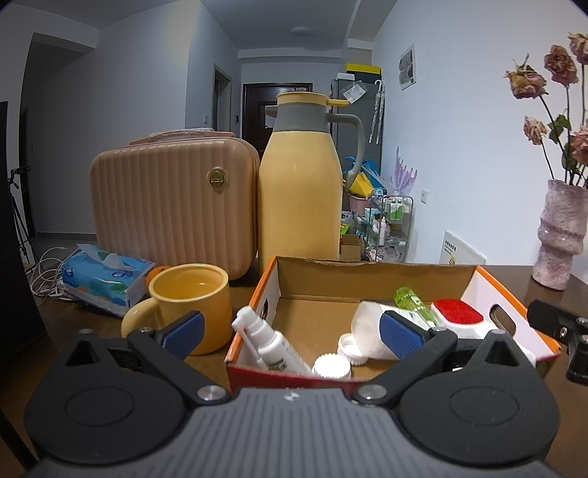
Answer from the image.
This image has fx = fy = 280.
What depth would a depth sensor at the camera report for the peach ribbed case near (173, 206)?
approximately 15.5 in
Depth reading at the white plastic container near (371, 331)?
approximately 10.4 in
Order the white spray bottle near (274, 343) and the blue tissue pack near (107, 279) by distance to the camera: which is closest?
the white spray bottle
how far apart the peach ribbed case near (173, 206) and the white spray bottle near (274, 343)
approximately 11.0 in
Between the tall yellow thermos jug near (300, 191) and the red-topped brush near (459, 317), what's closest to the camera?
the red-topped brush
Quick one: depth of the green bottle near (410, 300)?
approximately 13.8 in
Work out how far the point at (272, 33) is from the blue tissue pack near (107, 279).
approximately 160.8 in
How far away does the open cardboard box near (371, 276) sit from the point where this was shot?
approximately 15.3 in
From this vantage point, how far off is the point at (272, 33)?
approximately 119.6 in
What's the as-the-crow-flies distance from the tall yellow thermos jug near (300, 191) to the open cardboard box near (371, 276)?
approximately 6.3 in
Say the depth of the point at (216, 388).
approximately 2.4 in
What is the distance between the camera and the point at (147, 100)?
approximately 86.5 in
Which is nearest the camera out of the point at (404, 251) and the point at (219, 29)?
the point at (404, 251)
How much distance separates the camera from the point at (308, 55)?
approximately 142.9 in
